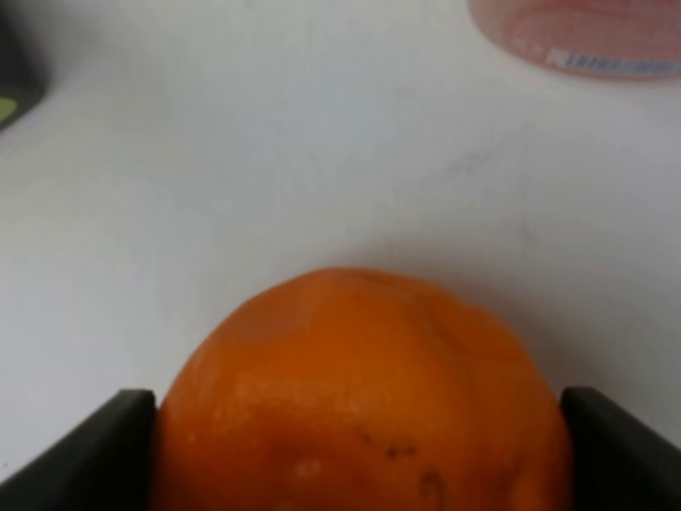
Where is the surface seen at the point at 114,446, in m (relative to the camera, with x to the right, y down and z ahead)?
(-0.034, 0.028, 0.098)

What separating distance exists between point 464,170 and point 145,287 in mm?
77

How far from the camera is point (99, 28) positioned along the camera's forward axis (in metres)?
0.144

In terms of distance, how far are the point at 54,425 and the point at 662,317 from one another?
0.457 feet

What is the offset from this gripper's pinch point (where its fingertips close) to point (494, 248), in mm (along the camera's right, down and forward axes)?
(28, -33, 15)

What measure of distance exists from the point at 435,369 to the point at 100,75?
106 mm

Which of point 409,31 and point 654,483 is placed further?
point 409,31

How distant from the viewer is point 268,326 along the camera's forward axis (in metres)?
0.095

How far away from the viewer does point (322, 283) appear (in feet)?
0.327

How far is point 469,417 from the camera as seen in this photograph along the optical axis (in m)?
0.084

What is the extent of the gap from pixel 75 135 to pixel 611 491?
13.0 centimetres

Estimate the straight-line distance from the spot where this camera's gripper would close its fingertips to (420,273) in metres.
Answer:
0.036

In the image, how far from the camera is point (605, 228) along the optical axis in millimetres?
130

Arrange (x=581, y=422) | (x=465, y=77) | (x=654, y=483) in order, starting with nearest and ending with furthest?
(x=654, y=483)
(x=581, y=422)
(x=465, y=77)

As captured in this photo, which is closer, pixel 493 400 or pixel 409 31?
pixel 493 400

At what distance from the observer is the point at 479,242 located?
135 millimetres

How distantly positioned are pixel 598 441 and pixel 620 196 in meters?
0.052

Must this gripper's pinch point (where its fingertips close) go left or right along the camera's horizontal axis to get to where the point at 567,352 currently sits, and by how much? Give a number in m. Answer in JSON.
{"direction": "right", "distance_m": 0.043}

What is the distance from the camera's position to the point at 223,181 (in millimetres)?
143

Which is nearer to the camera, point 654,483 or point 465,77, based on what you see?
point 654,483

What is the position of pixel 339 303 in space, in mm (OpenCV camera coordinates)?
(0, 6, 93)

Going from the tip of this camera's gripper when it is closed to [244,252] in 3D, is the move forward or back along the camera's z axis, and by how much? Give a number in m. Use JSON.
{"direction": "forward", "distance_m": 0.025}

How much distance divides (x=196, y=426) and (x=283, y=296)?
2.4cm

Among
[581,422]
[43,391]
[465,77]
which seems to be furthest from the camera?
[43,391]

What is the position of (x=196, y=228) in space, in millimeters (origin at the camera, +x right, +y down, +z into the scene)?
(-32, -7, 145)

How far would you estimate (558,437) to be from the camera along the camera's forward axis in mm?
95

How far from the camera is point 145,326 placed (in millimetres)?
150
